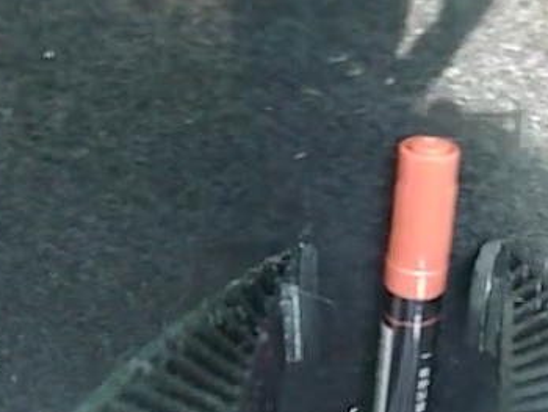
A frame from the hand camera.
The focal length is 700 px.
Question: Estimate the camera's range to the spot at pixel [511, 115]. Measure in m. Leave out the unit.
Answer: 0.109

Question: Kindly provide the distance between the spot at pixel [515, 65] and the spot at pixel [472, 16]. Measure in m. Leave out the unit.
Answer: 0.011

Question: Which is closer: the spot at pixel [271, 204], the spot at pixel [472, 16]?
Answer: spot at pixel [472, 16]

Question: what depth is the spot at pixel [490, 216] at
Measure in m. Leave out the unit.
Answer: 0.119

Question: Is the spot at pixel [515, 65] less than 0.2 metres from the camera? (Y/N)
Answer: Y

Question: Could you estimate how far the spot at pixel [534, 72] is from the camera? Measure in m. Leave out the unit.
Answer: 0.105

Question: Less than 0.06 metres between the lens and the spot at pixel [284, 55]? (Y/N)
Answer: N

